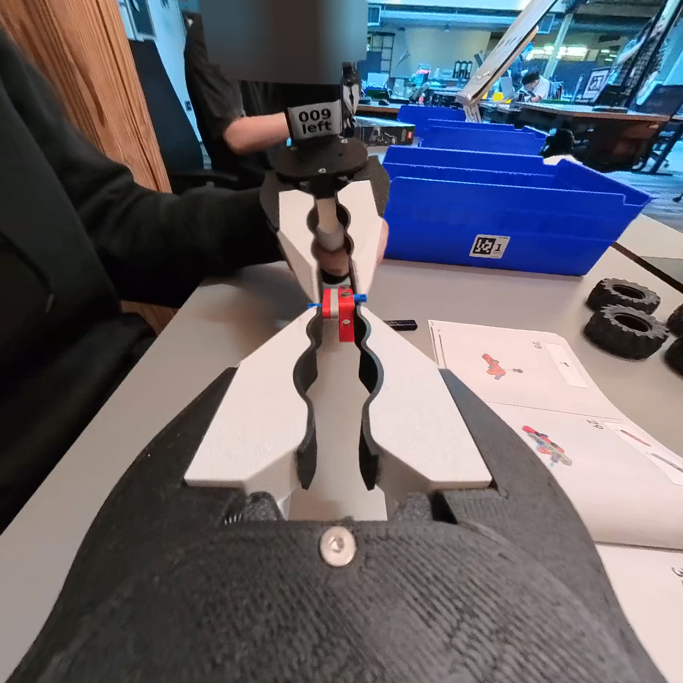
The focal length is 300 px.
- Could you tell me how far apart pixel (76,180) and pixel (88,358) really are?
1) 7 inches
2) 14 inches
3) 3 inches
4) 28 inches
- 1
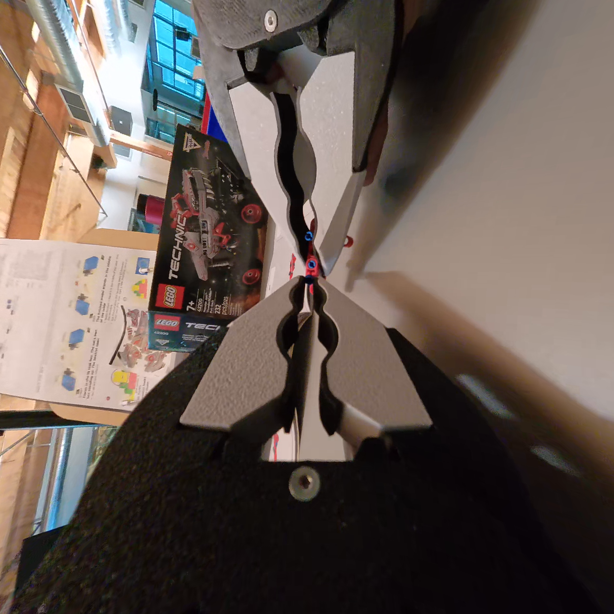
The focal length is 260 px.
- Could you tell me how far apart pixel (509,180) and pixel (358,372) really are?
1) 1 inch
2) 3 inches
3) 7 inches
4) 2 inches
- 2
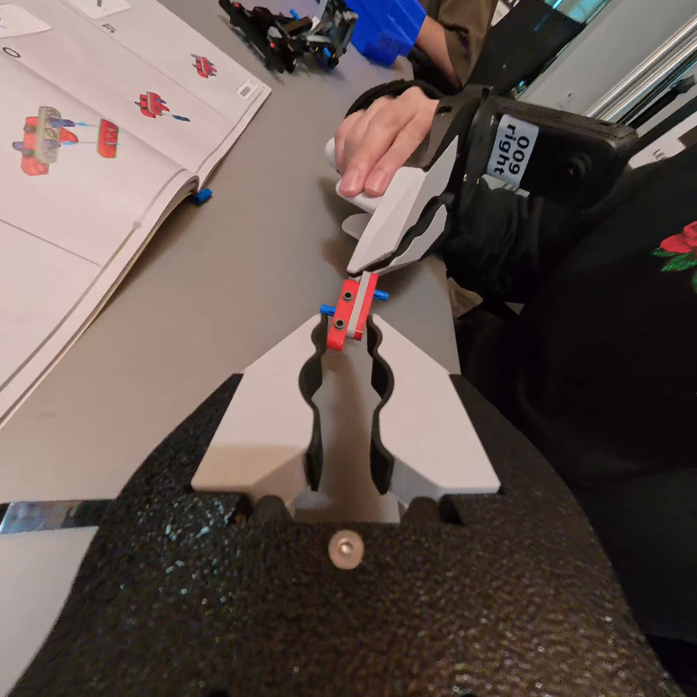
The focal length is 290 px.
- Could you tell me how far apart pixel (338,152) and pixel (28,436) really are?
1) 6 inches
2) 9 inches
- 2
